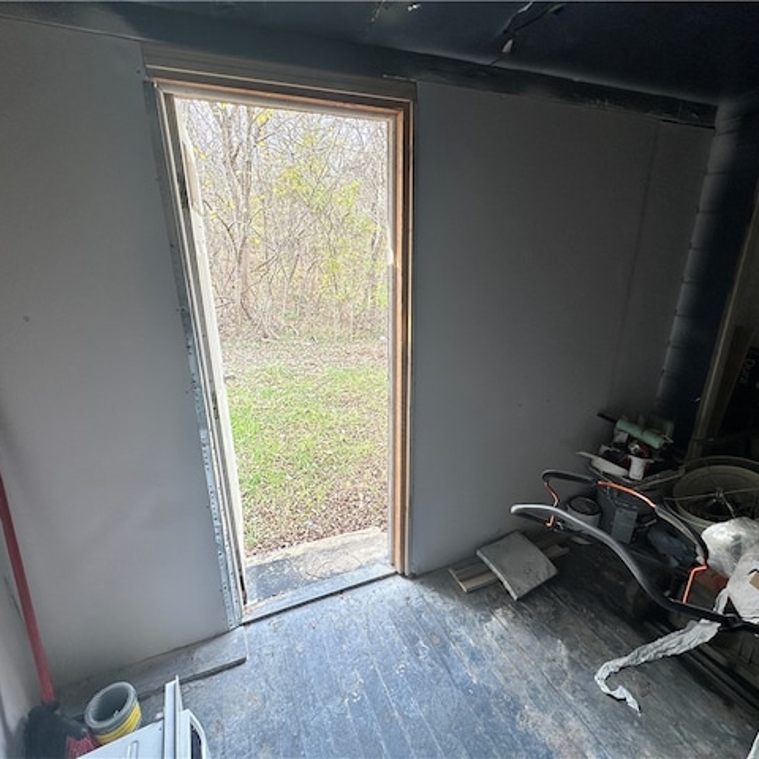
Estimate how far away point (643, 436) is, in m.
1.923
